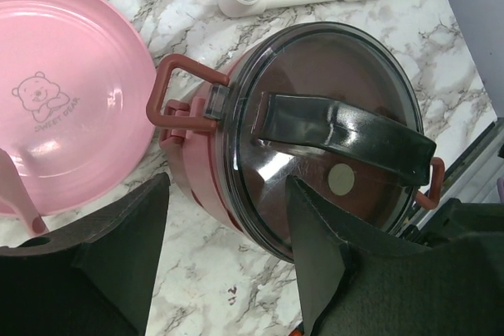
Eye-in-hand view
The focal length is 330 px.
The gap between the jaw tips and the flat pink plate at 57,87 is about 8.7 inches.
